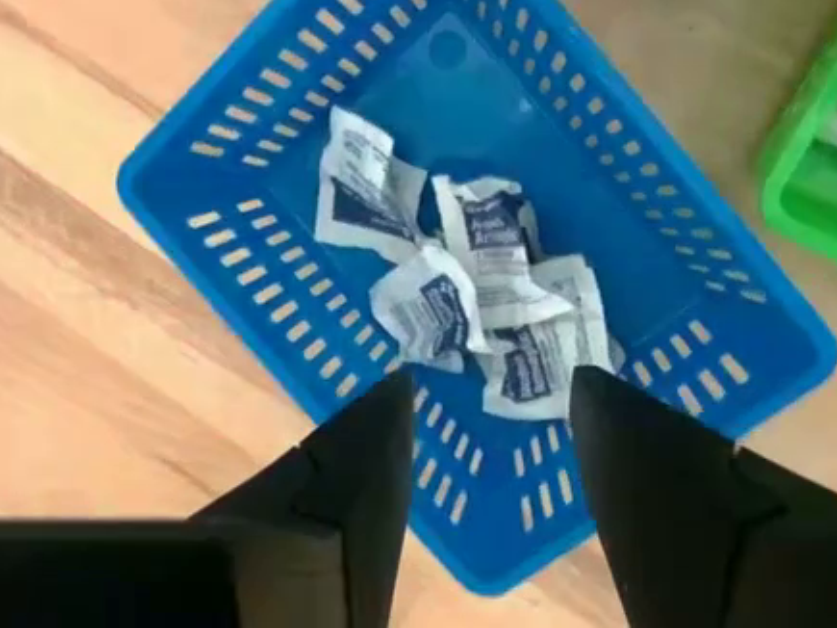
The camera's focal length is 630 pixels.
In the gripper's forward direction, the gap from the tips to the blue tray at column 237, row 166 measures 0.09 m.
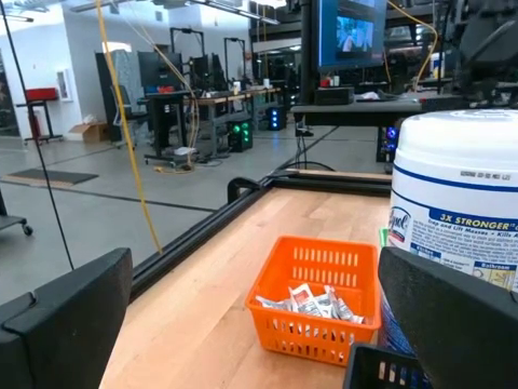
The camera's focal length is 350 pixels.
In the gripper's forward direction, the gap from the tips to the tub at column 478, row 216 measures 0.07 m.
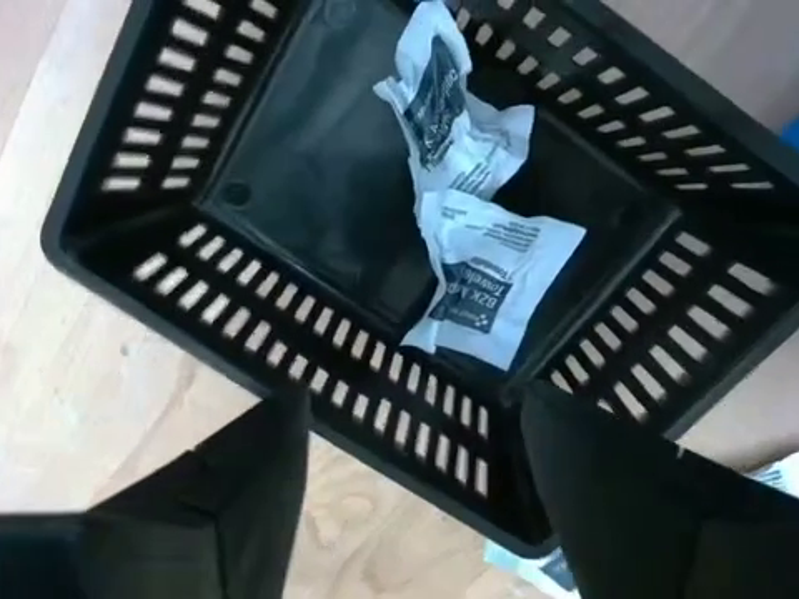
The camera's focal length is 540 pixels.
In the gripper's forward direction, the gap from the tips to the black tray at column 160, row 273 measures 0.04 m.
